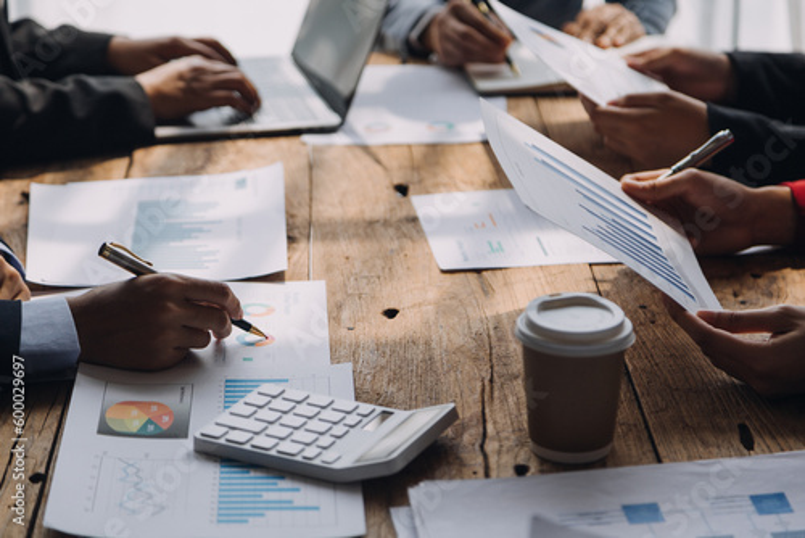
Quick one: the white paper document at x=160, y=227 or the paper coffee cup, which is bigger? The white paper document.
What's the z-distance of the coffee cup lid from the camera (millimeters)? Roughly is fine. 1026 millimeters.
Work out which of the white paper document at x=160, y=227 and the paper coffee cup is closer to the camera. The paper coffee cup.
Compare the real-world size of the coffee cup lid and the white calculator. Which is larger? The white calculator.
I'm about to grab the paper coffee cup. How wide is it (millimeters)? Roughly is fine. 72 millimeters.
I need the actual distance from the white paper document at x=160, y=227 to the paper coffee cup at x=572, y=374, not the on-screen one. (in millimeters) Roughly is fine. 588 millimeters.
